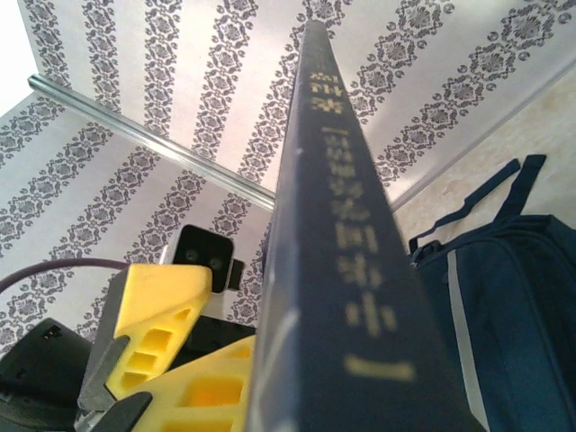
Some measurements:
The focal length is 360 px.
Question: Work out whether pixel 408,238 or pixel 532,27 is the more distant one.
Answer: Pixel 408,238.

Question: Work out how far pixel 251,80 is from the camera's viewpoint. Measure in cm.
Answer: Around 71.2 cm.

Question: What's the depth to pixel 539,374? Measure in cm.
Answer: Around 24.1 cm.

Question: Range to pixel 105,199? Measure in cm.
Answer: Around 84.1 cm.

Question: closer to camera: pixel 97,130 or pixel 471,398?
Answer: Pixel 471,398.

